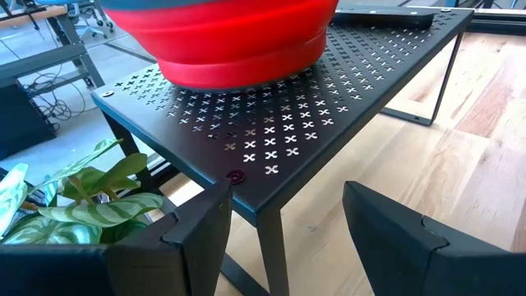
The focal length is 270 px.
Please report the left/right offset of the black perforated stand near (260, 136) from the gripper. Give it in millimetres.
left: 13 millimetres
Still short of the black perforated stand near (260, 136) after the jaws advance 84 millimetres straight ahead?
no
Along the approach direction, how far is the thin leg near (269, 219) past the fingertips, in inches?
~0.4 inches
